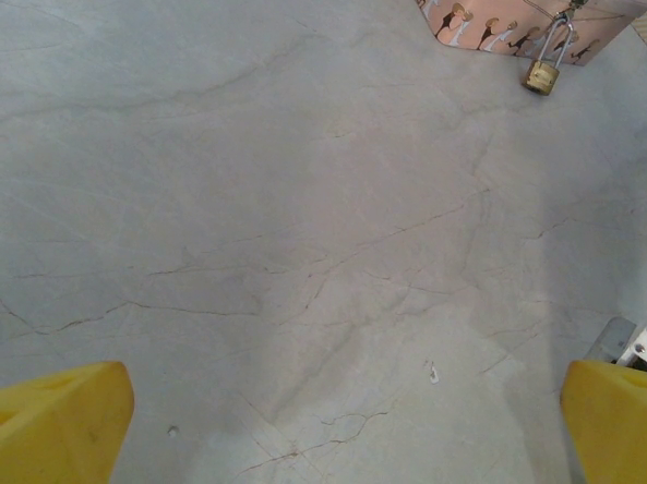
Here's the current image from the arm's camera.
To sit at the horizontal centre of the frame, the brass padlock should move left.
The translation of the pink tin at (495, 7) that puts it where the brass padlock at (541, 75) is, in camera coordinates, is 6.0 centimetres right, 5.0 centimetres down and 3.9 centimetres forward.
